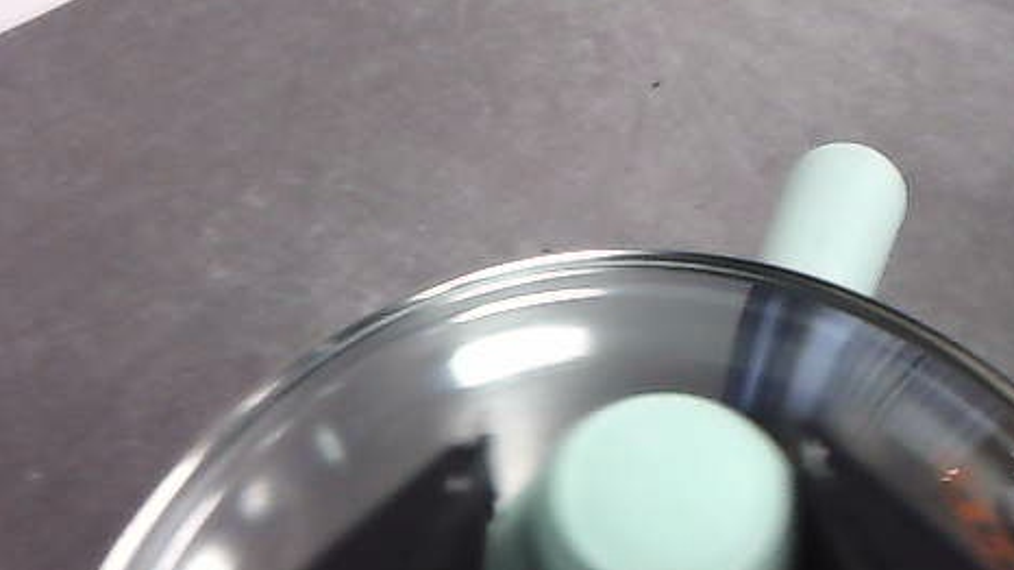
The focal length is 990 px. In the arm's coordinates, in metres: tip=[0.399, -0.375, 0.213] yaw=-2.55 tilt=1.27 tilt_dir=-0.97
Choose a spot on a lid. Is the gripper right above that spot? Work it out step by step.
Lid: at (501, 355)
Where the gripper would land: (648, 458)
Error right in the picture ≈ -0.025 m
Error up in the picture ≈ 0.040 m
Picture right, in the arm's axes = (cos(yaw), sin(yaw)) = (cos(-2.55), sin(-2.55)) = (-0.830, -0.558)
Picture up, in the arm's axes = (-sin(yaw), cos(yaw)) = (0.558, -0.830)
Move = error right · picture right + error up · picture up = -0.025 · (-0.830, -0.558) + 0.040 · (0.558, -0.830) = (0.043, -0.019) m
Target = tip + move = (0.399, -0.375) + (0.043, -0.019) = (0.442, -0.394) m
Length of the move = √(0.043² + (-0.019)²) = 0.047 m
Lined up (within 0.02 m)? 0.047 ≥ 0.02, so no
